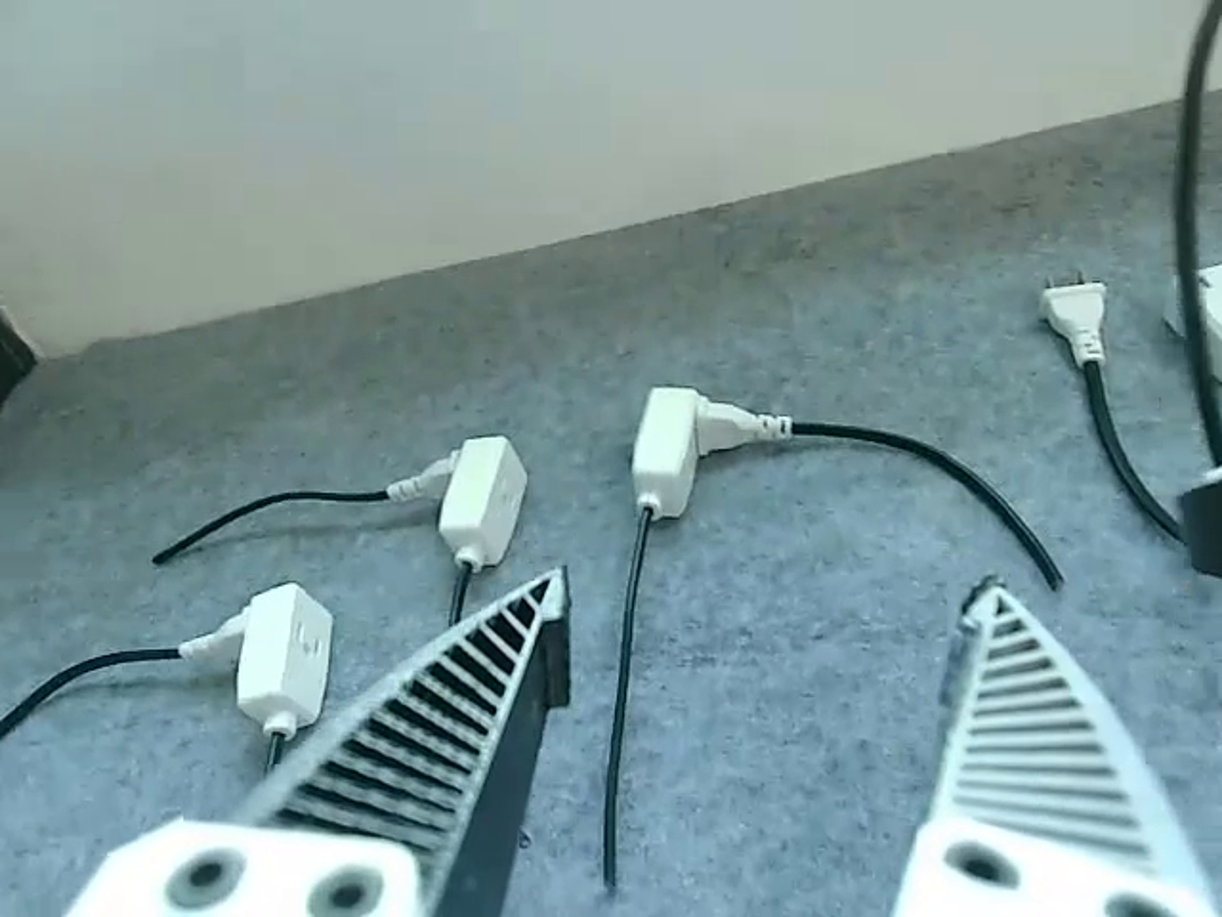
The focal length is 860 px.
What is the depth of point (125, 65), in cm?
45.4
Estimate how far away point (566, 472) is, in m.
0.375
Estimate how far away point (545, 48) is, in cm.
44.3
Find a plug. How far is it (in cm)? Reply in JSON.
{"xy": [485, 491], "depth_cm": 34.1}
